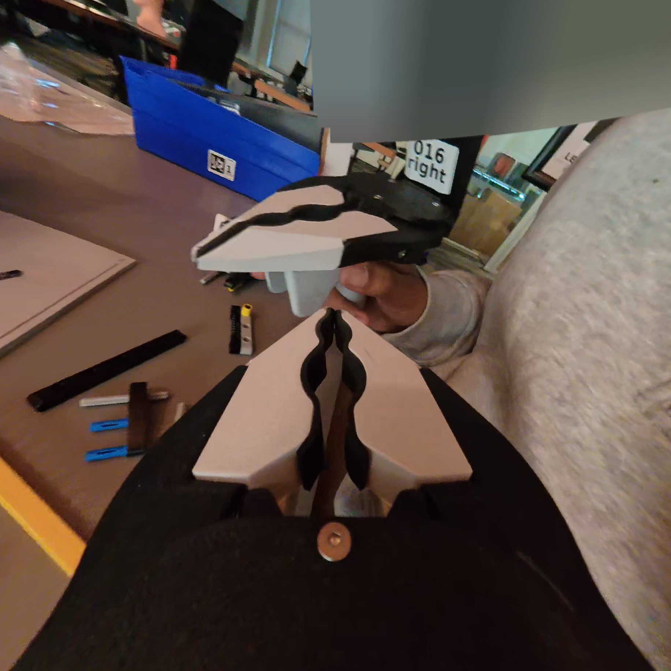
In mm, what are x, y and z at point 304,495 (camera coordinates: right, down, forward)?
(-18, 92, 167)

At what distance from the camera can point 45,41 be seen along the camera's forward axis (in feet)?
10.981

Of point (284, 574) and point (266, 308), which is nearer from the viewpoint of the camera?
point (284, 574)

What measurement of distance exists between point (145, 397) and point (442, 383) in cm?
15.6

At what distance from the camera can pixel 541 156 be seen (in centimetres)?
57.0

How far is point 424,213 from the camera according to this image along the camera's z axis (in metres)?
0.177

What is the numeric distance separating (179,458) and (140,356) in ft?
0.496

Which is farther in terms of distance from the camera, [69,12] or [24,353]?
[69,12]

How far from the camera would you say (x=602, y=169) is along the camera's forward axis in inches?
6.93

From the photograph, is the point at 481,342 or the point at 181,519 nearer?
the point at 181,519

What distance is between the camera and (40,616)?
103mm

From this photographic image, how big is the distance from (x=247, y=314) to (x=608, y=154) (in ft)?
0.877

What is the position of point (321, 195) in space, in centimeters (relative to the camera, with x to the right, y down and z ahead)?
(-0.8, -8.3, 17.5)

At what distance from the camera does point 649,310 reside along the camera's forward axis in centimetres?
12.9

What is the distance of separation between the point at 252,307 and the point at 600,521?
264 mm

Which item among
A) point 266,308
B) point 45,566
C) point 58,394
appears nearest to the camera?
point 45,566

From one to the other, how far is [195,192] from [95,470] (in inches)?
15.43

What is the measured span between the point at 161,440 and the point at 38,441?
0.123 metres

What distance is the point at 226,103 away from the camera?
44.6 cm

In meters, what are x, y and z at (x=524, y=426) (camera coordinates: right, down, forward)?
(0.091, 0.044, 0.140)

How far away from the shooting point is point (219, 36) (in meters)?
1.856

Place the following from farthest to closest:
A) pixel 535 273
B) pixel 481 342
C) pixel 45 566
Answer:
pixel 481 342
pixel 535 273
pixel 45 566

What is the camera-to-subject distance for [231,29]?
189.4 centimetres
